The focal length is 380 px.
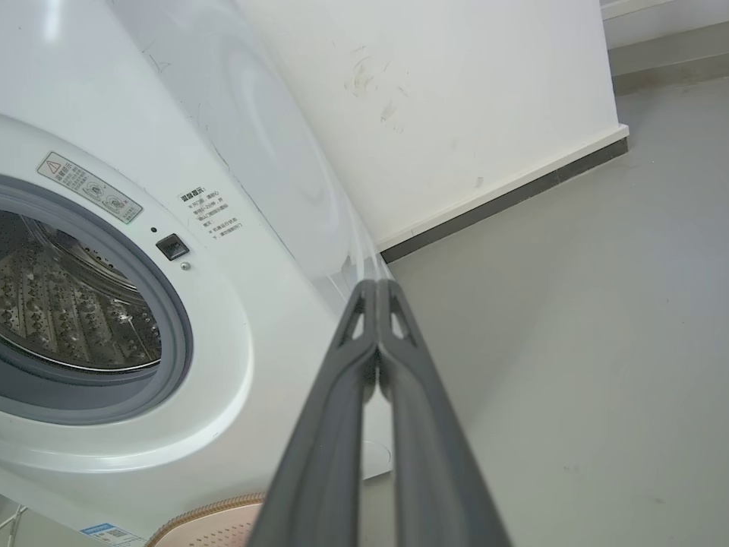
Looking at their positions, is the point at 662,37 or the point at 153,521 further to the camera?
the point at 662,37

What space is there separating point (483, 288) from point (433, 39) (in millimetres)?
549

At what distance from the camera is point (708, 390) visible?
47.9 centimetres

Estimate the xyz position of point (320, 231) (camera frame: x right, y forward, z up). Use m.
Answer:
(-0.058, 0.495, 0.056)

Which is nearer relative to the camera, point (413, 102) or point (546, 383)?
point (546, 383)

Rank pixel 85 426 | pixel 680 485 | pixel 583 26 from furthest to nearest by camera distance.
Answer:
pixel 583 26 > pixel 85 426 > pixel 680 485

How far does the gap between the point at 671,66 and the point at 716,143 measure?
1.388 ft

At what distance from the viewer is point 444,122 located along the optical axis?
88.7cm

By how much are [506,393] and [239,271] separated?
48.2 centimetres

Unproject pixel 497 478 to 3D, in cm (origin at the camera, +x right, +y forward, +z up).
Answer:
(18.9, 53.0, -29.2)

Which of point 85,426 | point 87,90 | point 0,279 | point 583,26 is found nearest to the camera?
point 87,90

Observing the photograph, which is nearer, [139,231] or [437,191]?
[139,231]

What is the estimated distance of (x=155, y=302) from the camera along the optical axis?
15.53 inches

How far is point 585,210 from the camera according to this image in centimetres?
85.5

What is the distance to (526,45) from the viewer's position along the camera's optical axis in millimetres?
809

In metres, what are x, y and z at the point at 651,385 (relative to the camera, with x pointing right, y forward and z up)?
(0.409, 0.519, -0.160)

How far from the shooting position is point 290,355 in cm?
42.7

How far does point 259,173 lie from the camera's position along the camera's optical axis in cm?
37.2

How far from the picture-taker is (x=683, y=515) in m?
0.402

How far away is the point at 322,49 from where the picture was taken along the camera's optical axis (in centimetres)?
79.8

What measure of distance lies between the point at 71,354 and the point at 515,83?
103.0 cm

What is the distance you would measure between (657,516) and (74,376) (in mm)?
782

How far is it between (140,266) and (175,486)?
378 millimetres
